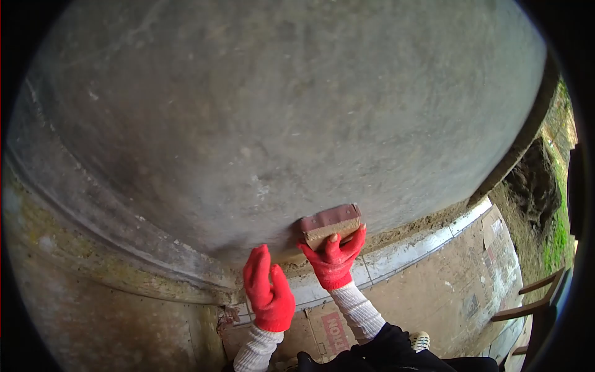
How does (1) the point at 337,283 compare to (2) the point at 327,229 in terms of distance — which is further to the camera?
(1) the point at 337,283

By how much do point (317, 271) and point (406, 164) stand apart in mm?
251

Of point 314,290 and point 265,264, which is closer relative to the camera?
point 265,264

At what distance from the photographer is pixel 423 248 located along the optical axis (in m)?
0.54

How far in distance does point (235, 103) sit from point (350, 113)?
98mm

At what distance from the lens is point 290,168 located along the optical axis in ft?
0.66

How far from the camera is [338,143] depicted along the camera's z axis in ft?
0.60

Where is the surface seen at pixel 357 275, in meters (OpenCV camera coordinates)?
(0.204, 0.264, 0.536)

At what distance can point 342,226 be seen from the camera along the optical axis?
282 millimetres

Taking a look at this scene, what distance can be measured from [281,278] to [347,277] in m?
0.17

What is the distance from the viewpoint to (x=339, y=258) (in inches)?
12.58

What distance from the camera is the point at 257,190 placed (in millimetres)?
220

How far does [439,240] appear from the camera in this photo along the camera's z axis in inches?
21.23

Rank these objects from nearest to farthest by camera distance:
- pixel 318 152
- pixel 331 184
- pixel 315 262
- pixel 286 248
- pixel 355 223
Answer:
pixel 318 152
pixel 331 184
pixel 355 223
pixel 315 262
pixel 286 248

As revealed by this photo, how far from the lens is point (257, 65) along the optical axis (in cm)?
10.4

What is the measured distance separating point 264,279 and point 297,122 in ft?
0.70

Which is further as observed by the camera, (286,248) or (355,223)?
(286,248)

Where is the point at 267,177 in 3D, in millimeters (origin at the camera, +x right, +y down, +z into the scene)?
(-27, -15, 204)

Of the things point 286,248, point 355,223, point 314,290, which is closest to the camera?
point 355,223

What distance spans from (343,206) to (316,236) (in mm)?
63

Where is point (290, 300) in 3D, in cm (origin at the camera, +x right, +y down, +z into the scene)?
(-0.4, 16.7, 25.9)

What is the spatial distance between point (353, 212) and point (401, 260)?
0.41m

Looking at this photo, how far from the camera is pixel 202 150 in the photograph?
0.15 metres
